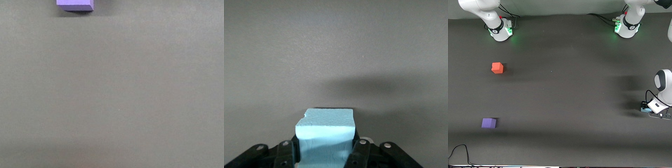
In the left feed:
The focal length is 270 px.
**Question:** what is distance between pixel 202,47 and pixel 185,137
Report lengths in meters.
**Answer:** approximately 0.189 meters

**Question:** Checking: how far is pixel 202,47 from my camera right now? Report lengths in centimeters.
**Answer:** approximately 55.2 centimeters

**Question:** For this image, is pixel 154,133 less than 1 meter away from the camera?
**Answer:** yes

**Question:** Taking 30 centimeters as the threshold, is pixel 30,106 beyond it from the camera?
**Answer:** yes

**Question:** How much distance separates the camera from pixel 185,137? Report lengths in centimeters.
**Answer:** approximately 56.9 centimeters

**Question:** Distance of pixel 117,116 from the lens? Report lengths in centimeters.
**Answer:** approximately 57.1 centimeters

